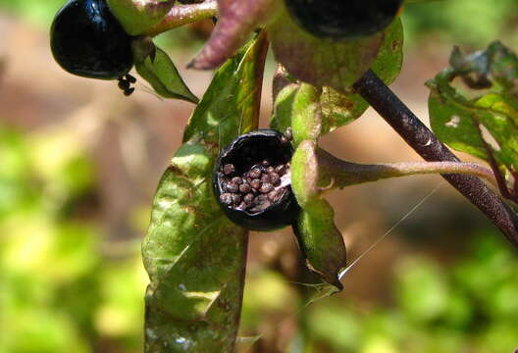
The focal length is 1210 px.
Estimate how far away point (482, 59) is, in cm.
16.5
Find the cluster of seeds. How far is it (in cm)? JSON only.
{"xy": [254, 185], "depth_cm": 18.4}
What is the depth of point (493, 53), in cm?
16.4
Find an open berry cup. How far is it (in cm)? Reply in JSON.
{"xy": [256, 180], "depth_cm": 18.4}
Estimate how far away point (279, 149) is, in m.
0.184
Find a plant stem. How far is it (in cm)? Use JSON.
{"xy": [389, 171], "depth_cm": 17.9}
